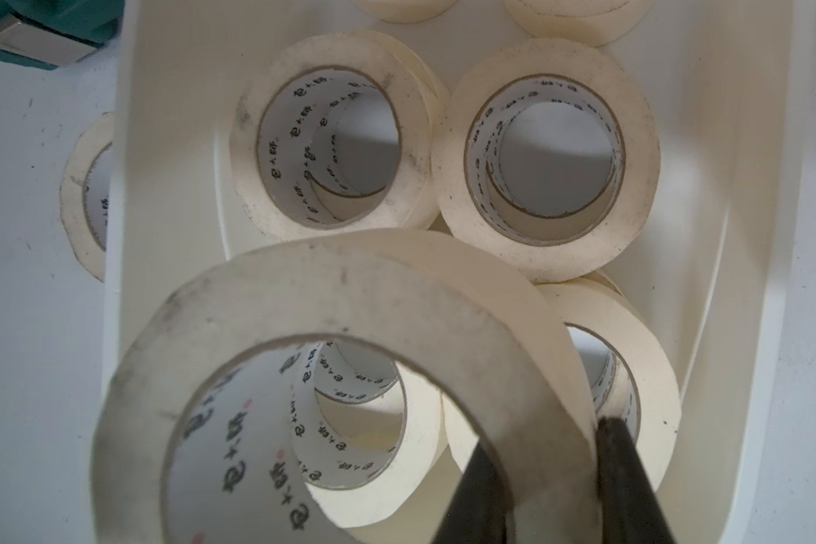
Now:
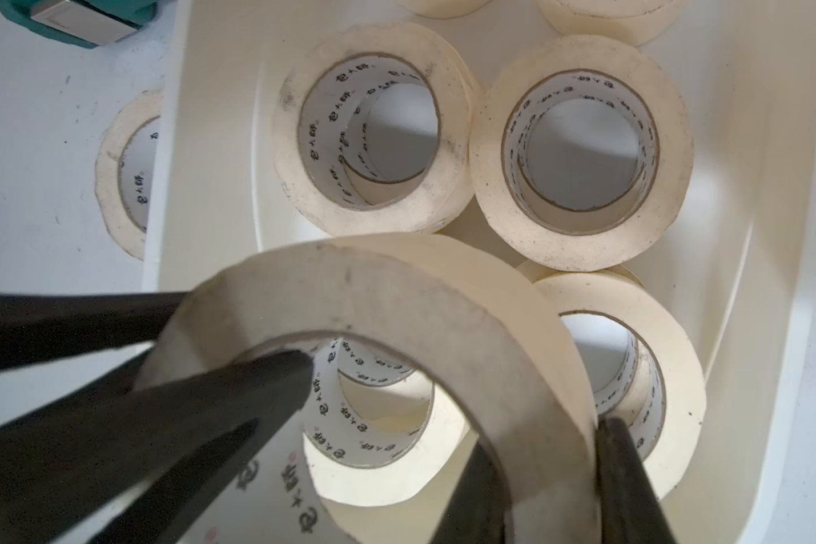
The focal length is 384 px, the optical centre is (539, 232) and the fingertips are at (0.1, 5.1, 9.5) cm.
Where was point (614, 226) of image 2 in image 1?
[583, 234]
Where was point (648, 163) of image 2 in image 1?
[617, 167]
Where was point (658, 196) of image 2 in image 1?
[625, 201]
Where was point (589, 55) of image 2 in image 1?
[550, 59]
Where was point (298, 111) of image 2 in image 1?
[256, 129]
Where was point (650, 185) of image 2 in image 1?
[618, 190]
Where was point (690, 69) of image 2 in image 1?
[660, 65]
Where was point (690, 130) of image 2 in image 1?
[655, 132]
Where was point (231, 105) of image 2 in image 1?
[191, 126]
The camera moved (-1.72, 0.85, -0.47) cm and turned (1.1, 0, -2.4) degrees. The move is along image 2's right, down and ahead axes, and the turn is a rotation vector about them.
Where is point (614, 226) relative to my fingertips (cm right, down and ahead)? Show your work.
Same point in image 1: (583, 234)
Lens distortion: small
With the camera's turn undone = (583, 234) rotated by (-1.1, 0, 2.4) degrees = (583, 243)
Disparity in x = 583 - 614 = -31 px
Pixels from centre = 583 - 539 = 44 px
Depth = (focal length * move right - pixels from centre * move ahead) / disparity = (384 * (-1.72) - 44 * (-0.47)) / (-31) = (-660.48 - (-20.68)) / (-31) = -639.8 / (-31) = 20.6 cm
Right of the camera = (x - centre x) * depth / focal length = (614 - 539) * 20.6 / 384 = 4.0 cm
Down from the camera = (y - centre y) * depth / focal length = (226 - 232) * 20.6 / 384 = -0.3 cm
From the fingertips = (right, down, depth) - fingertips = (4.0, -0.3, 20.6) - (0.1, 5.1, 9.5) = (3.9, -5.4, 11.1) cm
Between the fingers? no
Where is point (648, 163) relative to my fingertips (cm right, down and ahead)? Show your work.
Same point in image 1: (617, 167)
Lens distortion: small
With the camera's turn undone = (617, 167) rotated by (-1.1, 0, 2.4) degrees = (619, 178)
Disparity in x = 619 - 648 = -29 px
Pixels from centre = 619 - 539 = 80 px
Depth = (focal length * move right - pixels from centre * move ahead) / disparity = (384 * (-1.72) - 80 * (-0.47)) / (-29) = (-660.48 - (-37.6)) / (-29) = -622.88 / (-29) = 21.5 cm
Right of the camera ~ 6.1 cm
Down from the camera ~ -3.6 cm
From the fingertips = (right, down, depth) - fingertips = (6.1, -3.6, 21.5) - (0.1, 5.1, 9.5) = (6.0, -8.7, 12.0) cm
Between the fingers? no
